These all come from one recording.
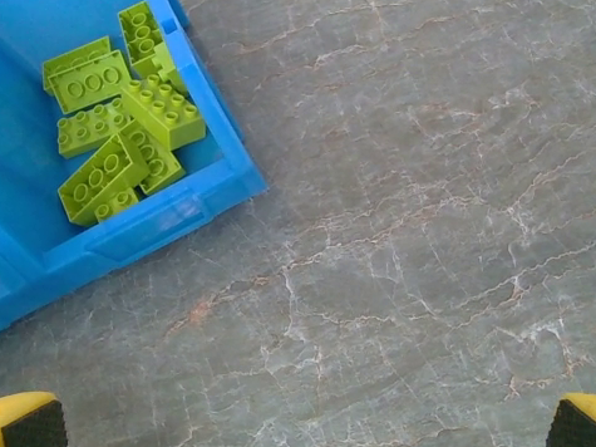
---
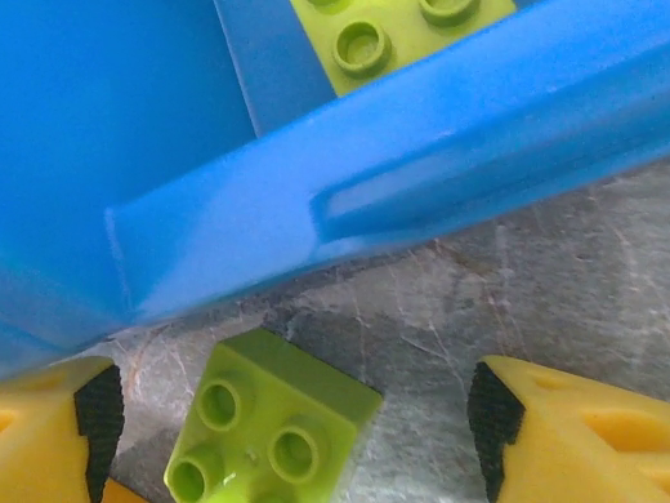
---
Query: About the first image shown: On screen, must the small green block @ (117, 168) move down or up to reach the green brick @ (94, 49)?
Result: Up.
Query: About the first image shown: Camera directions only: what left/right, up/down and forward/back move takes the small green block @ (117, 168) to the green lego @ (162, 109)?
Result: Right 28 mm, then up 43 mm, then forward 11 mm.
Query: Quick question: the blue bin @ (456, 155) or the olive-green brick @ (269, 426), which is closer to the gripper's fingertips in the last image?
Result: The olive-green brick.
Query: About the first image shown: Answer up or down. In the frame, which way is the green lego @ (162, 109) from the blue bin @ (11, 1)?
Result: Down.
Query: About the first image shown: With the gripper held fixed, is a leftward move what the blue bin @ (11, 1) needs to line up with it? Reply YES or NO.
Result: NO.
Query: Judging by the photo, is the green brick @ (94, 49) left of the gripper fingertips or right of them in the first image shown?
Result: Left.
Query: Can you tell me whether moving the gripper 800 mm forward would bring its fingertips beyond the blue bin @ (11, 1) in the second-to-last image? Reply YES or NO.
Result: YES.
